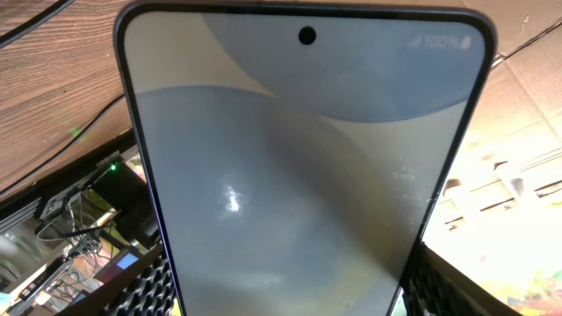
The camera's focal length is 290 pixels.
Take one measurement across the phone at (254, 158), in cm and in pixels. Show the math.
Real size ≈ 7.6 cm
Endpoints: (142, 158), (452, 158)
Size in pixels = 452 − 142 = 310 px
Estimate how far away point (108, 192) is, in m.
0.434
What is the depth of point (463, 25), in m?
0.054
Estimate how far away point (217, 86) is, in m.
0.063
